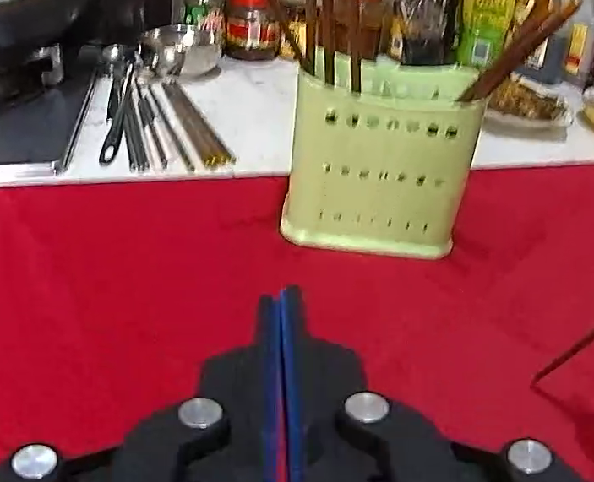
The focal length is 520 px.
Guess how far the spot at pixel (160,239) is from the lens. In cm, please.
The camera is 39.8 cm from the spot at pixel (160,239).
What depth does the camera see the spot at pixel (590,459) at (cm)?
Looks like 26.2 cm.
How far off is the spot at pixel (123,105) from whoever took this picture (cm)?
I'd estimate 60.0 cm.
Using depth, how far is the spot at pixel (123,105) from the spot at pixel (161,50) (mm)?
Around 122 mm, point to point.
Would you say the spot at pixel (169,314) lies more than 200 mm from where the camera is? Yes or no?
Yes.
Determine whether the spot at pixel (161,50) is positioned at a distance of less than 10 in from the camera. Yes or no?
No.
